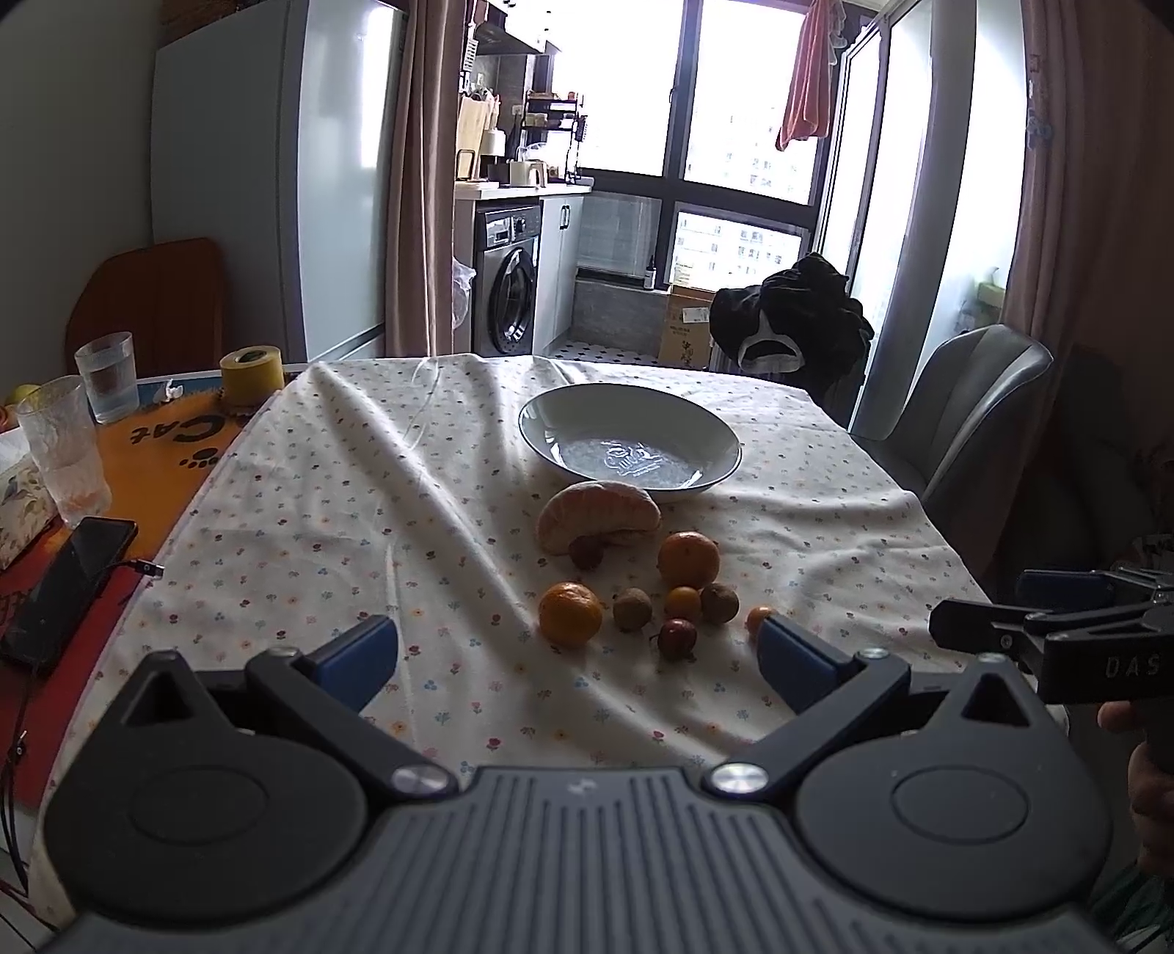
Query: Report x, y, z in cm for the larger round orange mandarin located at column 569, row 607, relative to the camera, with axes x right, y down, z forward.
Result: (-0.5, 7.0, 32.0)
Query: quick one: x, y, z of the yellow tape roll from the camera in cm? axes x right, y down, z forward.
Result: (-38.9, -13.5, 55.4)
